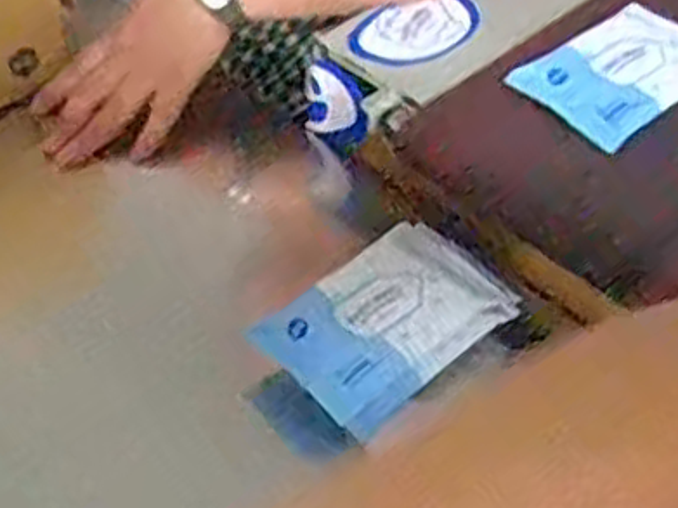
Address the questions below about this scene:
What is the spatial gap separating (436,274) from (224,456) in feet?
0.944

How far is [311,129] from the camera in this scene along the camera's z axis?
32.07 inches

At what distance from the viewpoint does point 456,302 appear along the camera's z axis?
0.652 m

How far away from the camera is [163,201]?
32.55 inches

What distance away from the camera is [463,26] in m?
0.795

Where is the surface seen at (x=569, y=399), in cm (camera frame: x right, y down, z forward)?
(11.1, 7.0, 51.8)

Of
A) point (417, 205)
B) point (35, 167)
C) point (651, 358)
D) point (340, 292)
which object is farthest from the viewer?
point (35, 167)

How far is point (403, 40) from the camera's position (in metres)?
0.807

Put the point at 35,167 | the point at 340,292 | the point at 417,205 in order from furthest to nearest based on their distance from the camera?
the point at 35,167
the point at 417,205
the point at 340,292

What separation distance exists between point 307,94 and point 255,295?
161 millimetres

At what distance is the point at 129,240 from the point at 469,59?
11.22 inches

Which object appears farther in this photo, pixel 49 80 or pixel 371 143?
pixel 49 80

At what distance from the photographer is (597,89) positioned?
0.722 meters

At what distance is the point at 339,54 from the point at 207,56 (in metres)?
0.095

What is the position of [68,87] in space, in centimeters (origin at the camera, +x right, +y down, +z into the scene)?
(-19.4, -11.9, 80.2)

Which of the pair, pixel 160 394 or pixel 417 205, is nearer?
pixel 417 205

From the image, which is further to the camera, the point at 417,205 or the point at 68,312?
the point at 68,312

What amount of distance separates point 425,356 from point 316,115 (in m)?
0.245

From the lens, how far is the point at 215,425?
0.855 metres

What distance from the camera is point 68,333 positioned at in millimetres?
838

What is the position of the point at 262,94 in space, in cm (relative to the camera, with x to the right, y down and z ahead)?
(-5.5, -11.5, 80.1)

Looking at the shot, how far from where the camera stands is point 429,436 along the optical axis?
58.1cm

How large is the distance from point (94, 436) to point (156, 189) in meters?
0.202
